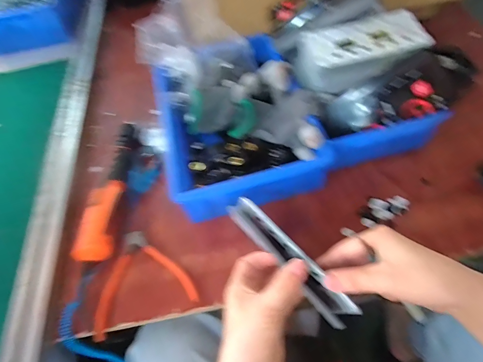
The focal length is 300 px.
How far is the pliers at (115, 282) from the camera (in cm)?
39.0
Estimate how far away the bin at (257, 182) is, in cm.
45.4
